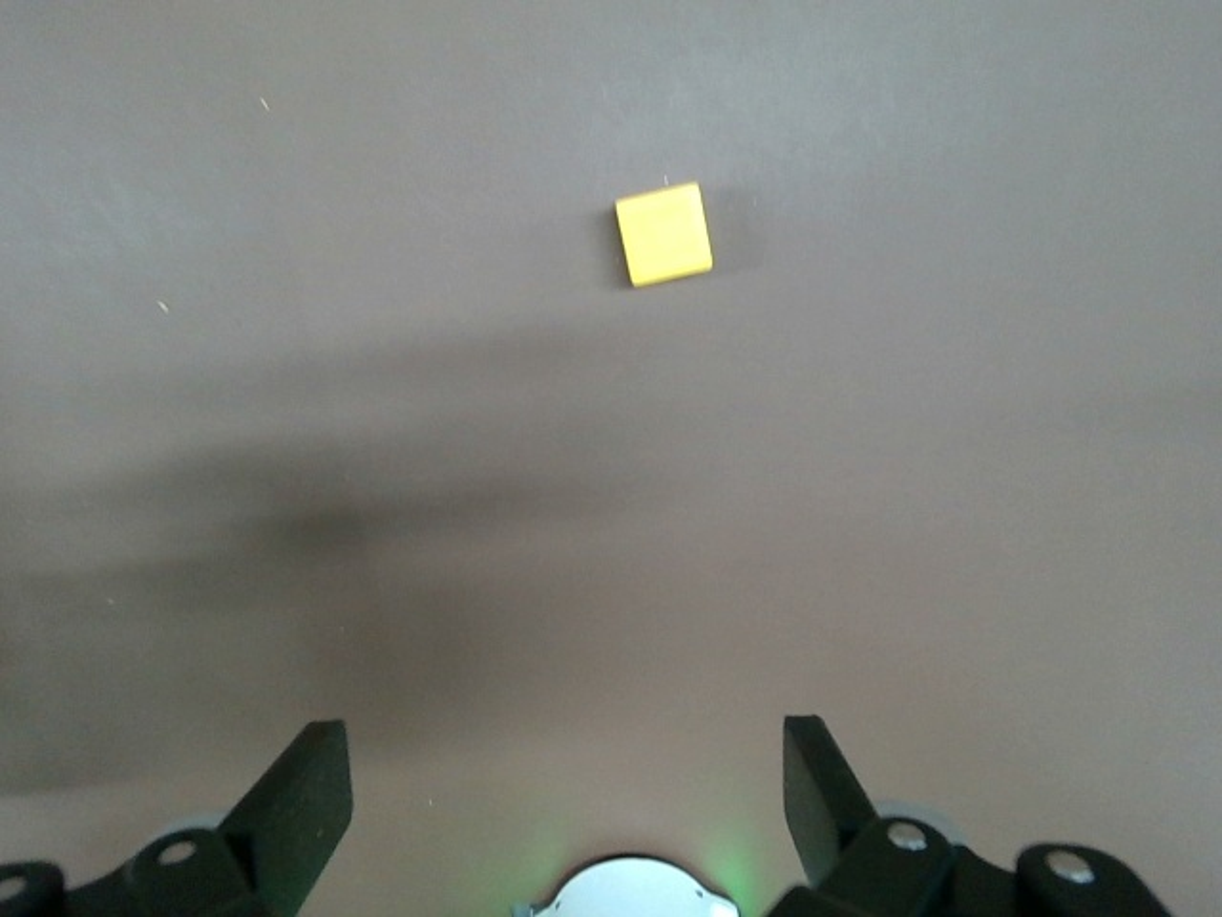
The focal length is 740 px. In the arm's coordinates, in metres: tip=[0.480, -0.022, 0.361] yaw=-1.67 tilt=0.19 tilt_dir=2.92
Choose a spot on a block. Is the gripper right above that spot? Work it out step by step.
Block: pixel (663, 230)
Spot straight below the gripper: (606, 387)
Offset right in the image ≈ 0.037 m
Offset up in the image ≈ 0.105 m
Image right, in the arm's axes = (cos(yaw), sin(yaw)) = (cos(-1.67), sin(-1.67)) = (-0.099, -0.995)
Image up, in the arm's axes = (-sin(yaw), cos(yaw)) = (0.995, -0.099)
Move = offset right * image right + offset up * image up = 0.037 * (-0.099, -0.995) + 0.105 * (0.995, -0.099) = (0.101, -0.047) m
Target = tip + move = (0.480, -0.022) + (0.101, -0.047) = (0.581, -0.069) m
Length of the move = sqrt(0.101^2 + (-0.047)^2) = 0.111 m
Lined up (within 0.02 m)? 0.111 >= 0.02, so no
